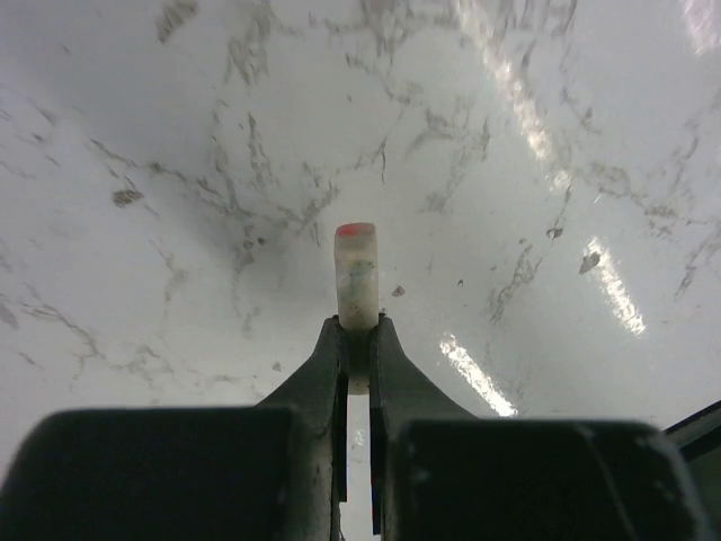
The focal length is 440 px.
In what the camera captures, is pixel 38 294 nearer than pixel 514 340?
Yes

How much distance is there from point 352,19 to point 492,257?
0.105m

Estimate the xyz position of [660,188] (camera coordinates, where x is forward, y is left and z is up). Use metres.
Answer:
(0.181, -0.122, 0.035)

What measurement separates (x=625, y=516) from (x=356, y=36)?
0.482ft

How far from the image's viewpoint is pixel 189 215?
6.39 inches

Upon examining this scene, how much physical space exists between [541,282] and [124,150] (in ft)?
0.568

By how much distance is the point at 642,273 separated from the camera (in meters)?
0.201

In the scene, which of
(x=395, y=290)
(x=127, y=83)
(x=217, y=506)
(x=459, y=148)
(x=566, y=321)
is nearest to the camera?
(x=217, y=506)

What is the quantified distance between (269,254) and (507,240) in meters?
0.097

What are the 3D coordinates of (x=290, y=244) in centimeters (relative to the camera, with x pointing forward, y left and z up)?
(17.2, 3.0, 1.1)

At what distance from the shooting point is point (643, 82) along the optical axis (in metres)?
0.160

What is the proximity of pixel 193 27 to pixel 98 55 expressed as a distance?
1.21 inches

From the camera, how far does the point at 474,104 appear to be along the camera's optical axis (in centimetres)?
15.6

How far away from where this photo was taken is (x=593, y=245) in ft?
0.624

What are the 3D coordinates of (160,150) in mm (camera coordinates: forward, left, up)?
(150, 71, 42)

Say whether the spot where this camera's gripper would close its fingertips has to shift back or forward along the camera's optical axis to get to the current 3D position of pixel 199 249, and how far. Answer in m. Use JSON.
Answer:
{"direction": "forward", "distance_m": 0.020}

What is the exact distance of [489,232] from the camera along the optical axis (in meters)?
0.181

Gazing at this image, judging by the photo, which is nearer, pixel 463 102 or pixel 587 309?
pixel 463 102

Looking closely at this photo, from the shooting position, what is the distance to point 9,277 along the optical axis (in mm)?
165

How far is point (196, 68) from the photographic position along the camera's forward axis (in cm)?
14.0

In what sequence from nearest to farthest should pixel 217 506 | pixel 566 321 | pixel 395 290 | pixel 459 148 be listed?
pixel 217 506 → pixel 459 148 → pixel 395 290 → pixel 566 321

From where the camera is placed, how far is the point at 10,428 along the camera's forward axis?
0.197 meters

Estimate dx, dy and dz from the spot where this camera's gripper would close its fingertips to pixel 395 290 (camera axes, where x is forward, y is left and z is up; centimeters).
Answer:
(3.9, -1.4, 1.1)

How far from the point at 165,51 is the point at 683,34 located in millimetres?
176

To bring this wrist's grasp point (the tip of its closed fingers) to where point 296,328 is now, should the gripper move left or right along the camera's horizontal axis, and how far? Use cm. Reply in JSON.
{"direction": "left", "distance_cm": 2.9}

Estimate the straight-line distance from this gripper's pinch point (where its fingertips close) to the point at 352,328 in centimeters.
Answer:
2.1

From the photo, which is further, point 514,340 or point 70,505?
point 514,340
